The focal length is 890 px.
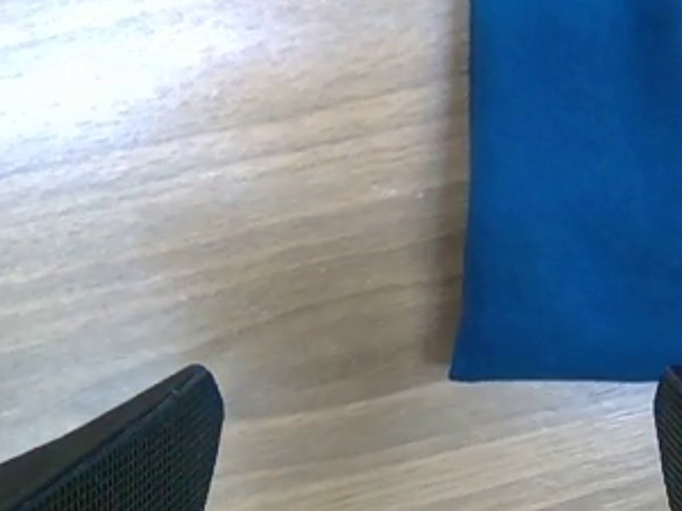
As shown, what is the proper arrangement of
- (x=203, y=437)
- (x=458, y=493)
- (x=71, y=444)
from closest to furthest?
1. (x=71, y=444)
2. (x=203, y=437)
3. (x=458, y=493)

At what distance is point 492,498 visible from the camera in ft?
0.713

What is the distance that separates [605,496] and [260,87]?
0.130m

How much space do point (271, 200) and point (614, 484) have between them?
0.363 ft

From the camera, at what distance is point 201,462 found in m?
0.146

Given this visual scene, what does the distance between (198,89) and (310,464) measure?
0.296 feet

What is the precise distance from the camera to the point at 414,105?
0.201 m

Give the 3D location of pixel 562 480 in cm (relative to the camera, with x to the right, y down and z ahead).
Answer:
(5.6, 5.7, 21.7)

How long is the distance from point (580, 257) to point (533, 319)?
0.018 meters

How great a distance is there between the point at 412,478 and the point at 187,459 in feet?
0.294

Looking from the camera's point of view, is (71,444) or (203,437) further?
(203,437)

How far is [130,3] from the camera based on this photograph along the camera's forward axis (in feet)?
0.644

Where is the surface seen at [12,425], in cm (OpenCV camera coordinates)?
(-7.3, 3.9, 21.1)

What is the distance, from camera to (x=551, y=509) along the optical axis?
0.716 feet

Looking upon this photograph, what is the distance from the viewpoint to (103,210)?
0.667 feet

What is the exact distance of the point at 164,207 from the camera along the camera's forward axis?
20.4 cm

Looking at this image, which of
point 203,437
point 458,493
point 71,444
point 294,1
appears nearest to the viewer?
point 71,444

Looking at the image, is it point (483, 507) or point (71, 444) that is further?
point (483, 507)

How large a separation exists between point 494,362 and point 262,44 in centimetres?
8.7

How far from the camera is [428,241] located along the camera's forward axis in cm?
20.6

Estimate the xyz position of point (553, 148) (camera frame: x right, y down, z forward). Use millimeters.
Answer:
(47, -24, 195)

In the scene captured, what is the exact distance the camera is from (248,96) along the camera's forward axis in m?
0.200

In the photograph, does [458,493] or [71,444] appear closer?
[71,444]
